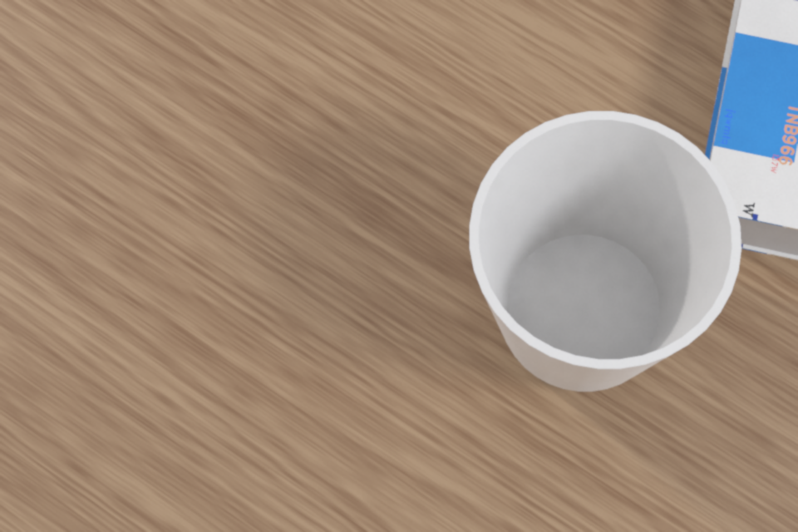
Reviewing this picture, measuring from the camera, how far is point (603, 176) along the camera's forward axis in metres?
0.65

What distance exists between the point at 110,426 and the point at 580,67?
0.22 m

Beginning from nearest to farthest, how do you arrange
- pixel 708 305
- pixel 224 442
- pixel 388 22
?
1. pixel 708 305
2. pixel 224 442
3. pixel 388 22

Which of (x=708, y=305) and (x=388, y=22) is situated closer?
(x=708, y=305)

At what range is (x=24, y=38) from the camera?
2.365 feet

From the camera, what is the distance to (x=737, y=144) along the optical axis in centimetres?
67.1

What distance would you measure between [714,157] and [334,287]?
0.477 ft

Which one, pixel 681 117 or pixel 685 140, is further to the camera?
pixel 681 117

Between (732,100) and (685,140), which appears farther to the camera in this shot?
(732,100)

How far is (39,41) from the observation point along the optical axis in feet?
2.36

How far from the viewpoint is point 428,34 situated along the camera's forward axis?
0.72 m

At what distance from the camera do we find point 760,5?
0.69 m

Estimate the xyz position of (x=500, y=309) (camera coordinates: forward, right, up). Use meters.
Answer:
(0.599, 0.033, -0.014)

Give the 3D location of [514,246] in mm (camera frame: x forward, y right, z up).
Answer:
(669, 41, 7)

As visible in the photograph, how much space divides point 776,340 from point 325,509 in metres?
0.17

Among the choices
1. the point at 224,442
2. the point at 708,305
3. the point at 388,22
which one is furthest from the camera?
the point at 388,22

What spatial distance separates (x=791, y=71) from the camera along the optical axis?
0.68 metres

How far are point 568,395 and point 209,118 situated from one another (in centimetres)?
17.2

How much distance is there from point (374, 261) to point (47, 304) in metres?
0.12

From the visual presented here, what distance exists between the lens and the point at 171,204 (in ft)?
2.30

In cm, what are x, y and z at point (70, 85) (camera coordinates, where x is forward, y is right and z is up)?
(71.5, -12.5, 6.9)

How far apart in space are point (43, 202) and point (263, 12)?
11.2 cm

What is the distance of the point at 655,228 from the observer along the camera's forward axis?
26.13 inches
